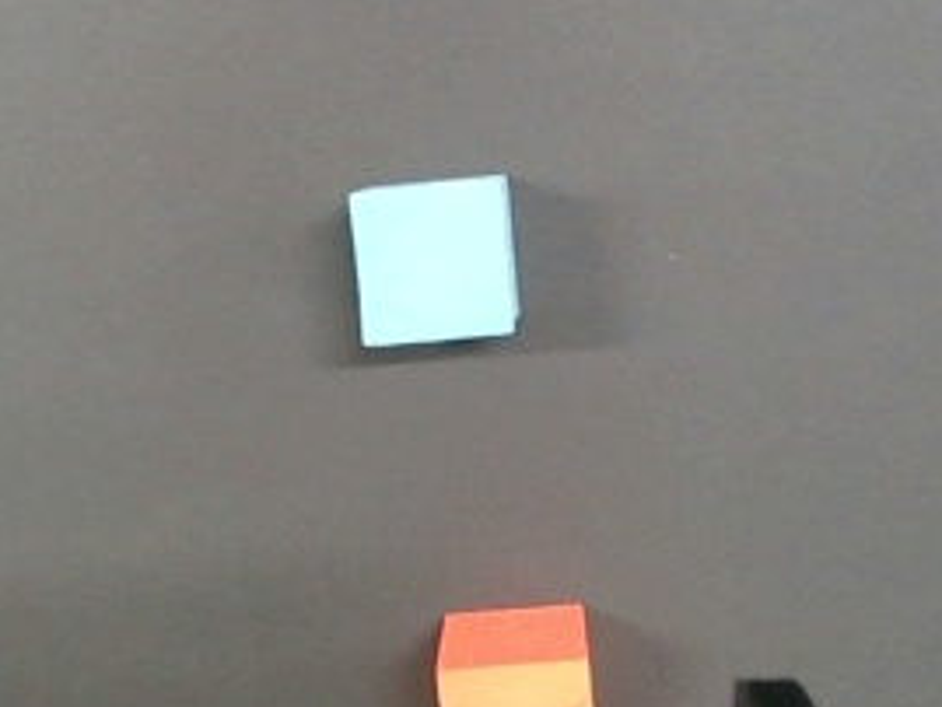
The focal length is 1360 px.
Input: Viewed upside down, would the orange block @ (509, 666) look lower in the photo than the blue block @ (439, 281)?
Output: no
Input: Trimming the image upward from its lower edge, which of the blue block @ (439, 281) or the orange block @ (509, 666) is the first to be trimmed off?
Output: the orange block
